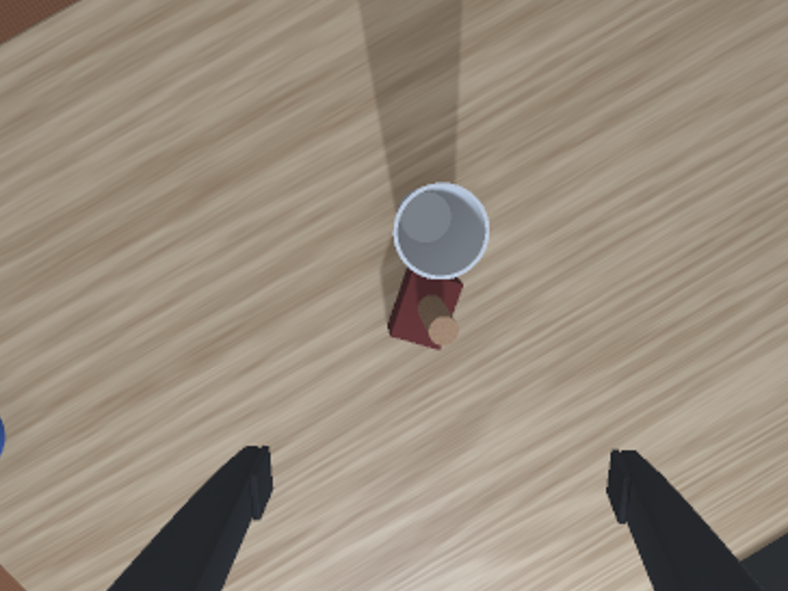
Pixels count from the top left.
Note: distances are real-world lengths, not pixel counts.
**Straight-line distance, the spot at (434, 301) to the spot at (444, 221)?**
~78 mm.

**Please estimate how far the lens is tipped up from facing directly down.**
~15°.

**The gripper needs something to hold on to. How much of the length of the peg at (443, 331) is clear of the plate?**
~64 mm.

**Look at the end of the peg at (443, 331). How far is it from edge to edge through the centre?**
~23 mm.

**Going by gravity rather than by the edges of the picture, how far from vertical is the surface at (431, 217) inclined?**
~90°.

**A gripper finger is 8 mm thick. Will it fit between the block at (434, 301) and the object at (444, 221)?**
Yep.

